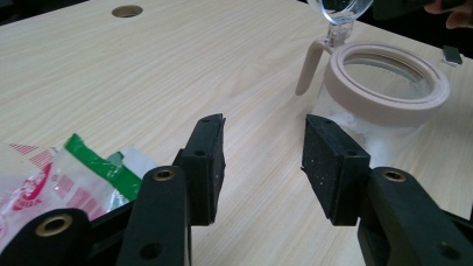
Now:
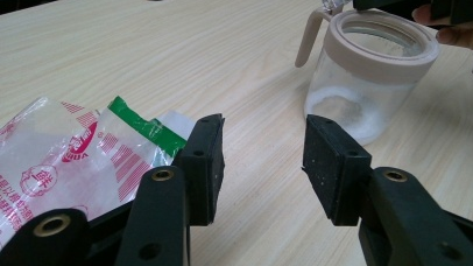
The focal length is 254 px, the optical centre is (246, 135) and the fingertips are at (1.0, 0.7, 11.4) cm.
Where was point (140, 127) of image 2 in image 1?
[97, 168]
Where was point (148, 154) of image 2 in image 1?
[105, 199]
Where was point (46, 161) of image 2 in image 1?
out of view
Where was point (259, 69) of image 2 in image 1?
[232, 86]
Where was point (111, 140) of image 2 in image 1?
[66, 183]
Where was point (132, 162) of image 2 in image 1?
[89, 208]
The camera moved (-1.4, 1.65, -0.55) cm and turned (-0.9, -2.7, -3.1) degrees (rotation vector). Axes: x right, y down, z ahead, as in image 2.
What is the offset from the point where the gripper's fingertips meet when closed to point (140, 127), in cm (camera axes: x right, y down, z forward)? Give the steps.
In image 1: (97, 168)
Lens distortion: small
Without the rotation = (97, 168) rotated by (0.9, 2.7, 3.1) degrees = (111, 156)
Parallax in x = 111 − 140 = -29 px
Pixels from centre = 111 − 246 = -135 px
Depth = (focal length × move right − pixels from centre × move ahead) ÷ parallax = (254 × (-1.4) − (-135) × (-0.55)) ÷ (-29) = (-355.6 − 74.25) ÷ (-29) = -429.85 ÷ (-29) = 14.8 cm
Right of the camera = (x − centre x) × depth ÷ focal length = (140 − 246) × 14.8 ÷ 254 = -6.2 cm
Down from the camera = (y − centre y) × depth ÷ focal length = (127 − 135) × 14.8 ÷ 254 = -0.5 cm
Offset = (right, down, depth) − fingertips = (-6.2, -0.5, 14.8) − (1.0, 0.7, 11.4) = (-7.2, -1.2, 3.4) cm
Between the fingers? no
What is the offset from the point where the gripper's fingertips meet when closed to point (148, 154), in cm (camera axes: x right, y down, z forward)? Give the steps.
In image 1: (105, 199)
Lens distortion: small
Without the rotation = (105, 199) rotated by (0.9, 2.7, 3.1) degrees = (118, 186)
Parallax in y = 186 − 154 = 32 px
Pixels from centre = 186 − 135 = 51 px
Depth = (focal length × move down − pixels from centre × move ahead) ÷ parallax = (254 × 1.65 − 51 × (-0.55)) ÷ 32 = (419.1 − (-28.05)) ÷ 32 = 447.15 ÷ 32 = 14.0 cm
Right of the camera = (x − centre x) × depth ÷ focal length = (148 − 246) × 14.0 ÷ 254 = -5.4 cm
Down from the camera = (y − centre y) × depth ÷ focal length = (154 − 135) × 14.0 ÷ 254 = 1.0 cm
Offset = (right, down, depth) − fingertips = (-5.4, 1.0, 14.0) − (1.0, 0.7, 11.4) = (-6.4, 0.3, 2.6) cm
Between the fingers? no
